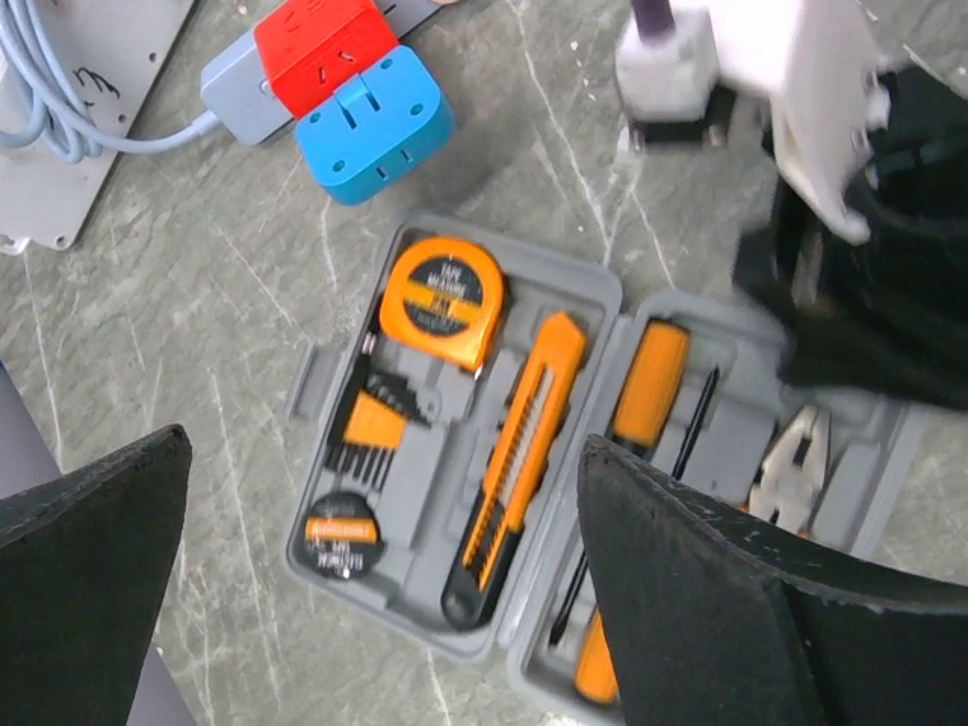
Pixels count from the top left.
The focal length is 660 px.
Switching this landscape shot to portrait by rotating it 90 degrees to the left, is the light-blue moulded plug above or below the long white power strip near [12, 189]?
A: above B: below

A

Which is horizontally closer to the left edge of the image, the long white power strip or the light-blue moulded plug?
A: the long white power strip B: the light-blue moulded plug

A

